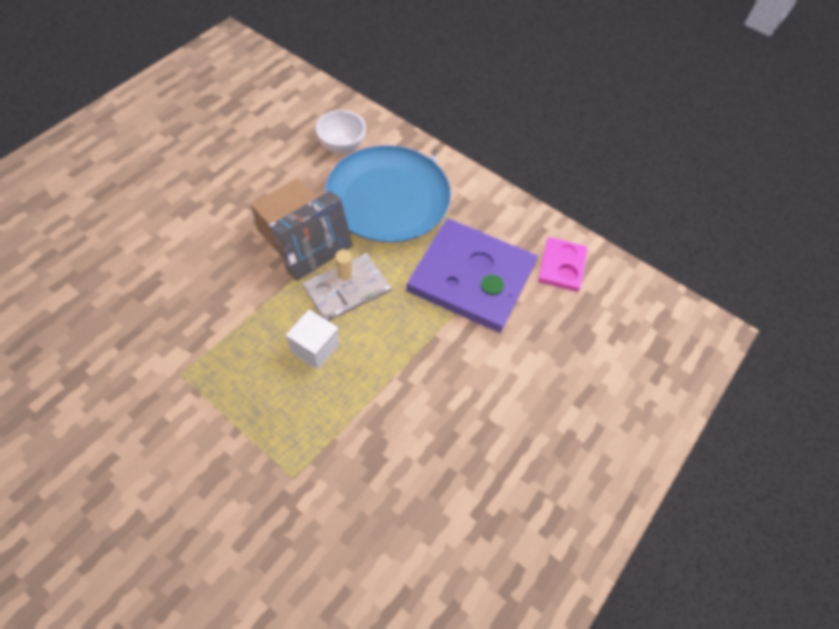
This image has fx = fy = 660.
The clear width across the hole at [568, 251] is 0.026 metres.
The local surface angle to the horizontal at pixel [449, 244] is 0 degrees.
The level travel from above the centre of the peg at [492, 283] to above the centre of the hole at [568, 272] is 0.128 metres.
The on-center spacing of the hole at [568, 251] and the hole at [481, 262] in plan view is 0.146 metres.
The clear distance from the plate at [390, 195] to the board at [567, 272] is 0.166 metres.
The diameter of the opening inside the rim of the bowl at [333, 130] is 0.077 metres.
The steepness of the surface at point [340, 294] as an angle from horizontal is 1 degree.
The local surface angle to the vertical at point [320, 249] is 16 degrees.
